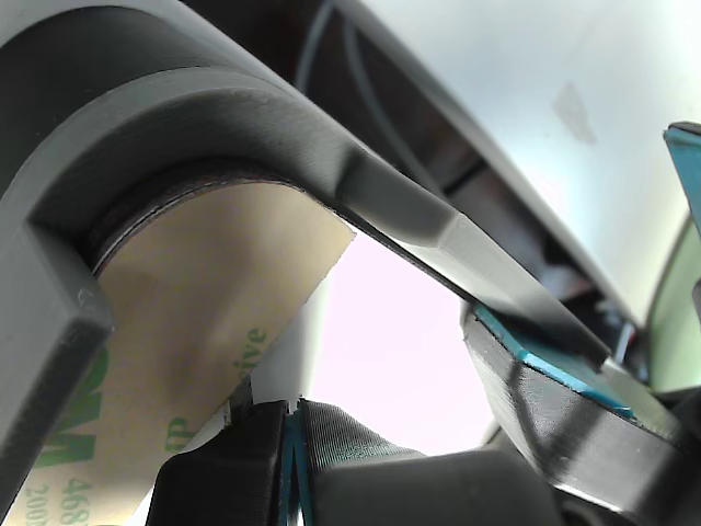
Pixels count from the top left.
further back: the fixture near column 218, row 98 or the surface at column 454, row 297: The surface at column 454, row 297
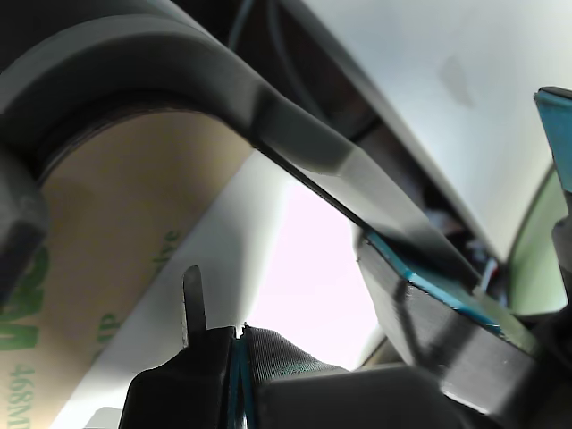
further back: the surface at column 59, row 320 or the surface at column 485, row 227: The surface at column 485, row 227
